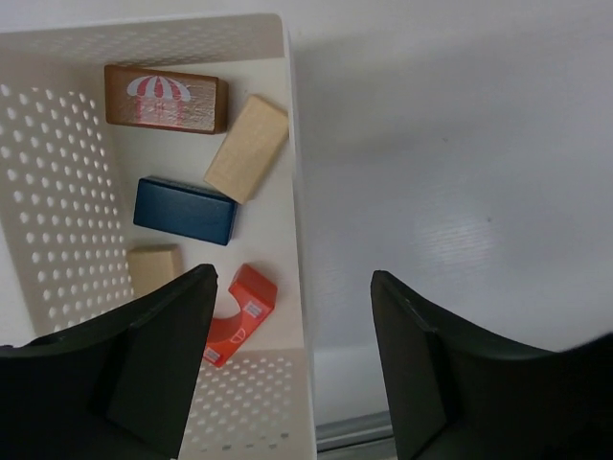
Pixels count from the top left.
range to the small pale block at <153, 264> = 0.248 meters
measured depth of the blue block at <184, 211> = 0.235 meters
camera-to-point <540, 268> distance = 0.265 meters
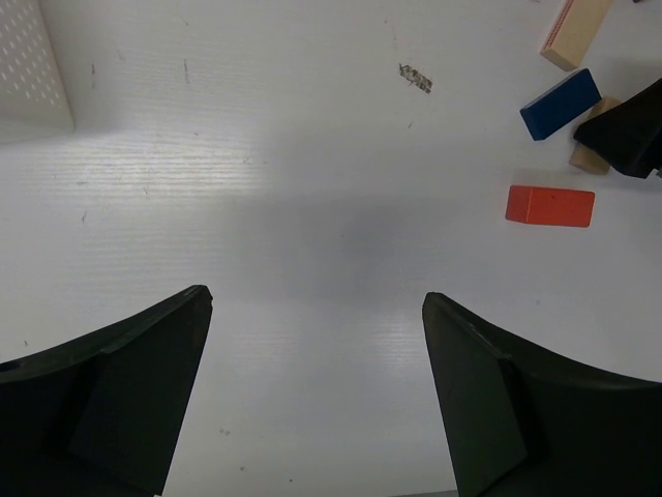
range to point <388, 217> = 0.339 meters
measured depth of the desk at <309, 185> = 0.325 meters
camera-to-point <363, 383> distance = 0.366 meters
